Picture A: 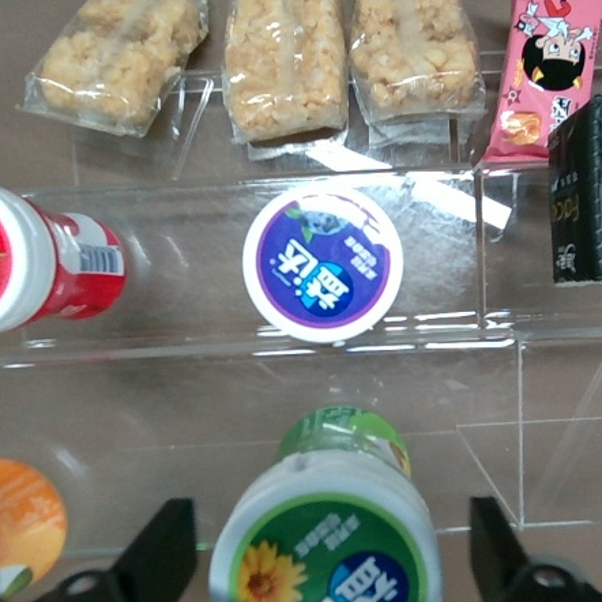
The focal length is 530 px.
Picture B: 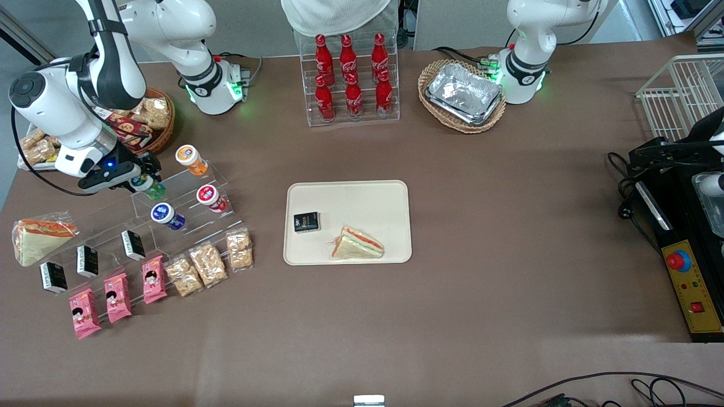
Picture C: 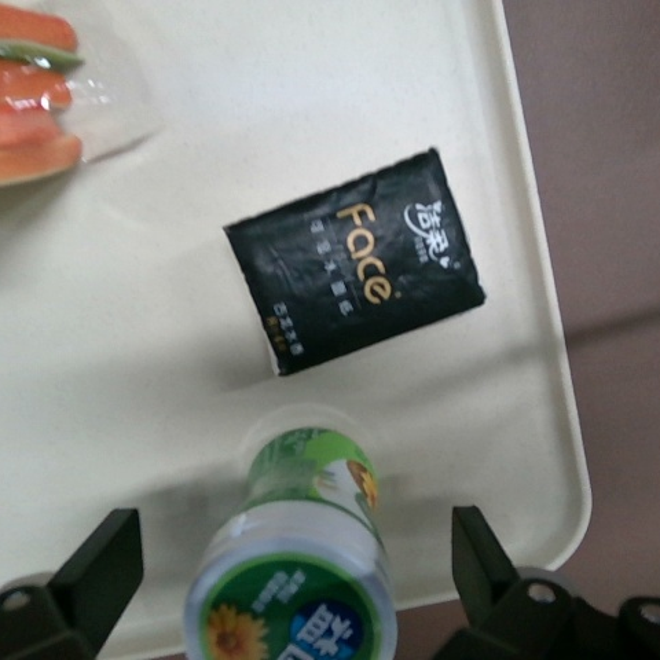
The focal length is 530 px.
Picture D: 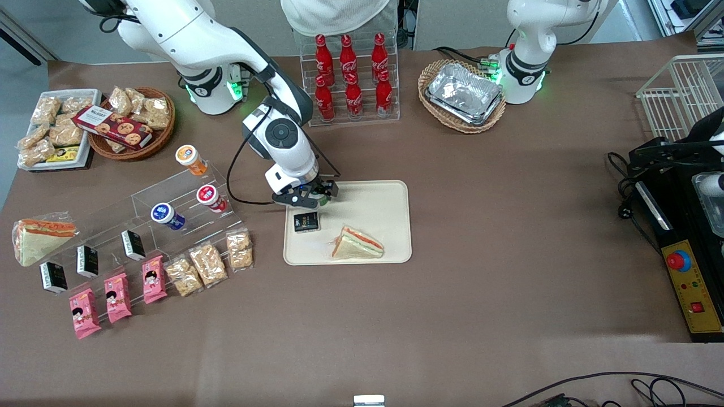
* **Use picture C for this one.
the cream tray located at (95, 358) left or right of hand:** left
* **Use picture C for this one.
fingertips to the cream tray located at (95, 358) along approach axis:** 2.2 in
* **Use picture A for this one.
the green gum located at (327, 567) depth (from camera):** 4.7 in
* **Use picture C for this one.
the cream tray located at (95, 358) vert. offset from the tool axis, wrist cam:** up: 1.4 in
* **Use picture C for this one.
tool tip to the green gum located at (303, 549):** 1.2 in
